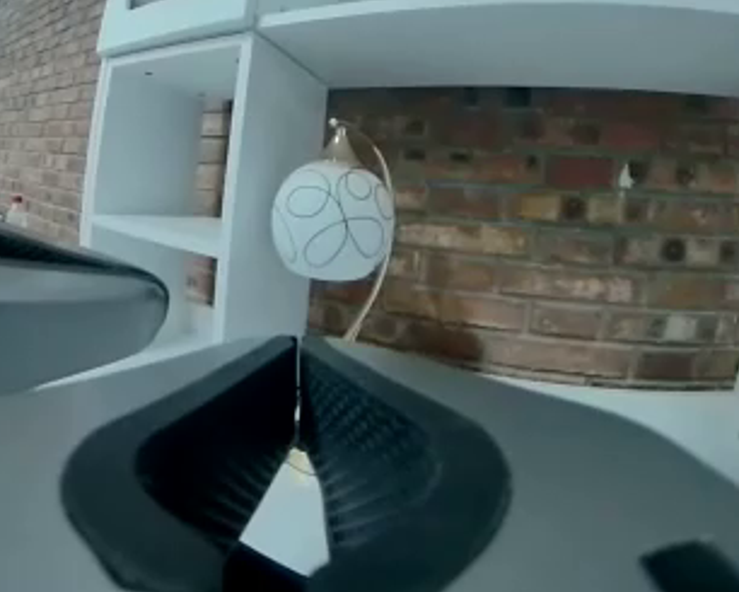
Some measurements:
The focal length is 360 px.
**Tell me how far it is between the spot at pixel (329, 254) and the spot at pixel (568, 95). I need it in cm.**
46.8 cm

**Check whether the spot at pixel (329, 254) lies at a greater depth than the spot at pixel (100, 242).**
nope

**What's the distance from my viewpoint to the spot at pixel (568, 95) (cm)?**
49.2 cm

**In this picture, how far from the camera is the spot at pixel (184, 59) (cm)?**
35.6 cm

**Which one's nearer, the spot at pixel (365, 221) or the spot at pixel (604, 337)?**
the spot at pixel (365, 221)

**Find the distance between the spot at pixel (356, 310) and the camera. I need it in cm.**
68.1 cm

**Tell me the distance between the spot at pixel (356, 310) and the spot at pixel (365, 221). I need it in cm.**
35.5 cm

